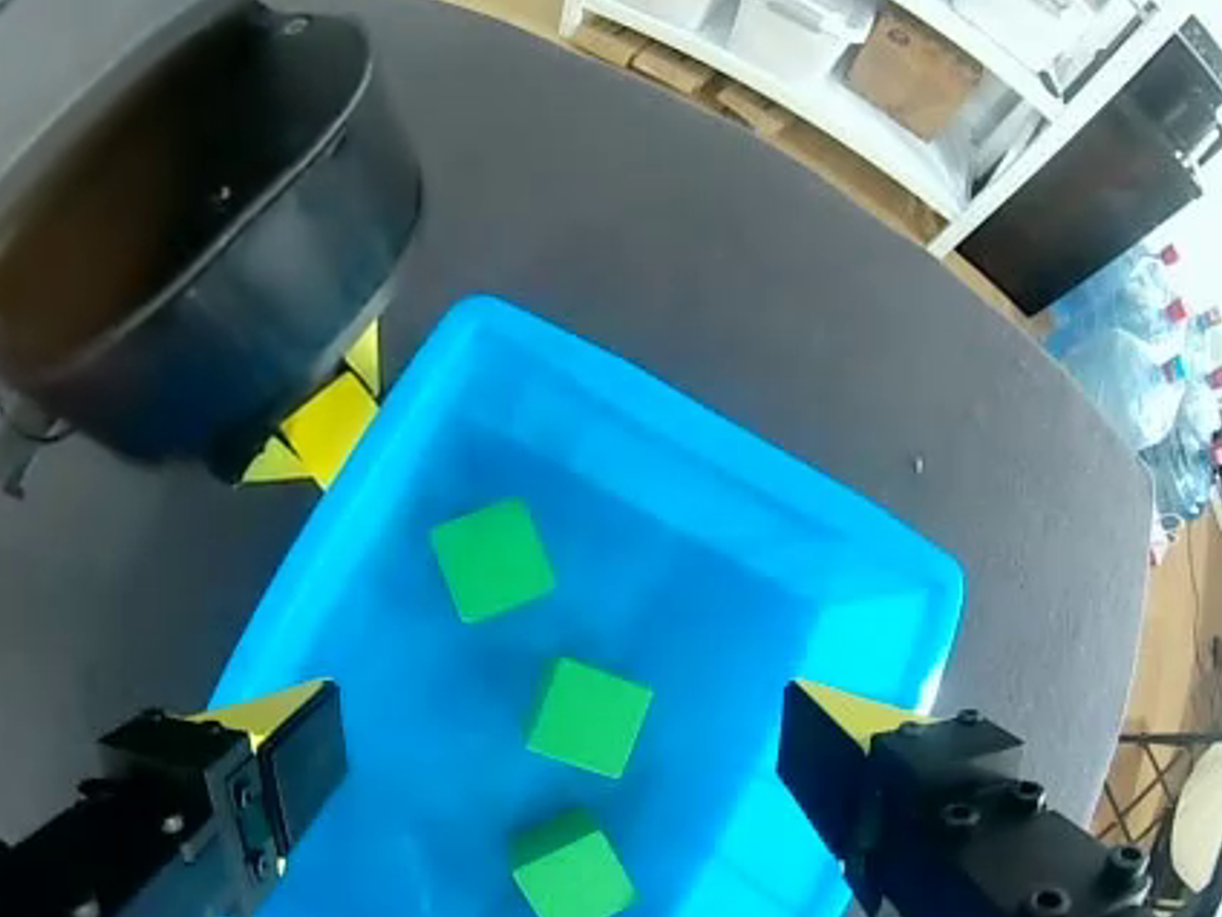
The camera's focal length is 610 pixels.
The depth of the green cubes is 17 cm.
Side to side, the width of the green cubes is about 3 cm.
